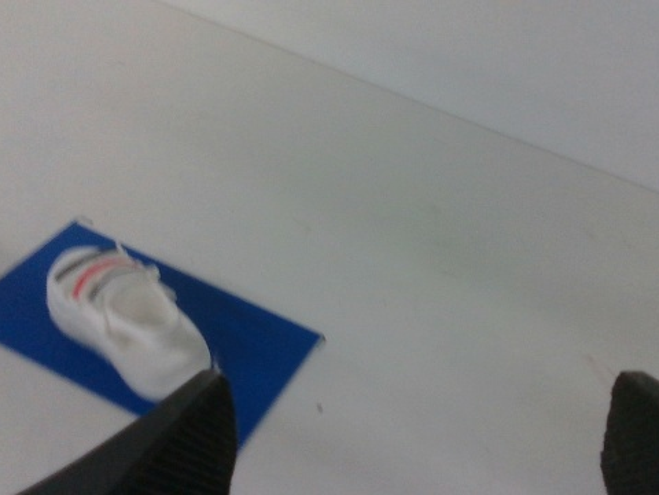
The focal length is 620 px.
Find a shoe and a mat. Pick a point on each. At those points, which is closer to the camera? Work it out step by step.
Shoe: pixel (122, 319), depth ≈ 34.1 cm
Mat: pixel (260, 349), depth ≈ 40.1 cm
Comparison: 34.1 < 40.1
Closer to the camera: shoe
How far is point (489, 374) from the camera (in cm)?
40.6
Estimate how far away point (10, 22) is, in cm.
67.8
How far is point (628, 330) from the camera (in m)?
0.447
